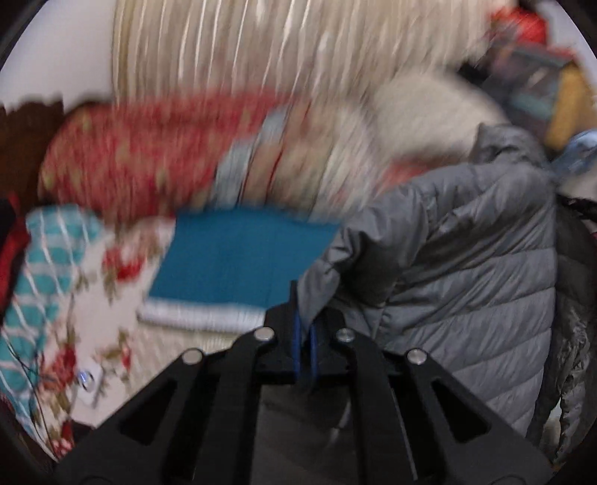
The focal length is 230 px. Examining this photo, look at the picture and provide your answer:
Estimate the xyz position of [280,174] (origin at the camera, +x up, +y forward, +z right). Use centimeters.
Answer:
(15.3, 54.8, -5.1)

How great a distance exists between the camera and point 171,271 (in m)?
0.410

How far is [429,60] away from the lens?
0.787 metres

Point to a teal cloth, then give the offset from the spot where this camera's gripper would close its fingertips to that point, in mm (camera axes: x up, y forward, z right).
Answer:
(239, 257), offset (-7, 318, -124)

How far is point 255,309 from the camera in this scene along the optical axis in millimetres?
368

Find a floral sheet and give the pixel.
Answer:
(75,317)

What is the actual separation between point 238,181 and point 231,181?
0.061 feet

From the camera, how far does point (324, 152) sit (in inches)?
21.67

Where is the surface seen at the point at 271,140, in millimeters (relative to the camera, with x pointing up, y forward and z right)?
(247, 552, -77)

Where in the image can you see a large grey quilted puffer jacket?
(466, 269)

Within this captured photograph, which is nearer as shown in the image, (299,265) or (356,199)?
(299,265)

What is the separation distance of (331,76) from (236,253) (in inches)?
37.27

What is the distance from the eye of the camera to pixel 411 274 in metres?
0.148

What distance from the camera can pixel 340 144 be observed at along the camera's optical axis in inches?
22.56

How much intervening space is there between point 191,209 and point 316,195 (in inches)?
12.54

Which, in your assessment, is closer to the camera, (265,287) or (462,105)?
(265,287)

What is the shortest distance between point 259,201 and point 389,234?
490 mm

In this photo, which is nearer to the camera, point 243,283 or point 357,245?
point 357,245

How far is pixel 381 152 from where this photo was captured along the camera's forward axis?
1.949 ft

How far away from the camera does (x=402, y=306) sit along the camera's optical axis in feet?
0.468
